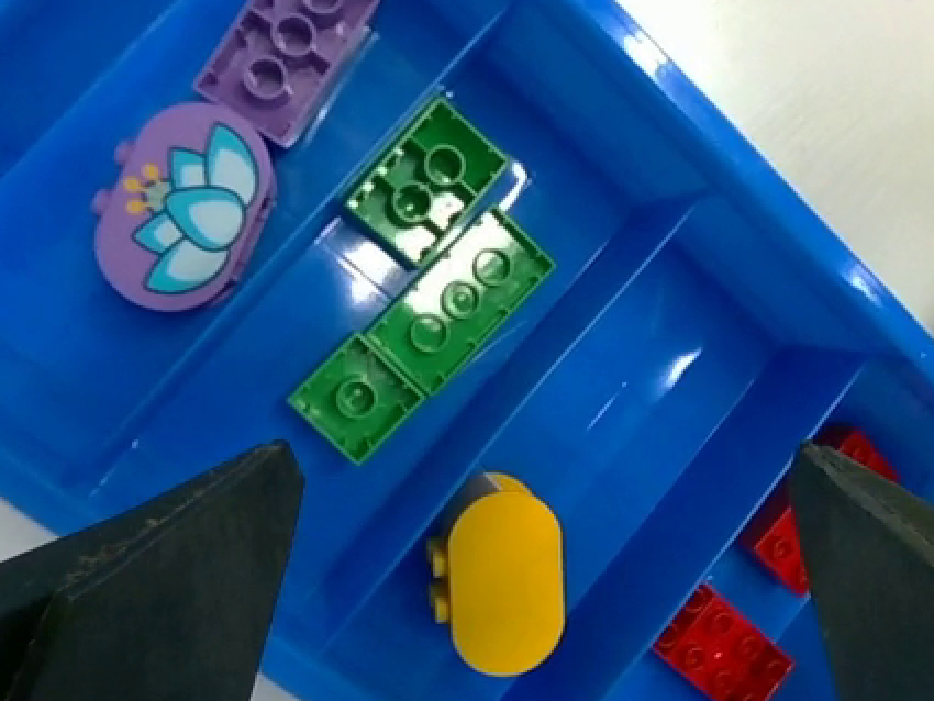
With pixel columns counted from the left edge, is the centre column minus the blue tray at <706, 324>'s column negative or positive?

Negative

Is the horizontal gap from the blue tray at <706, 324> to the left edge bigger than half the image width?

Yes

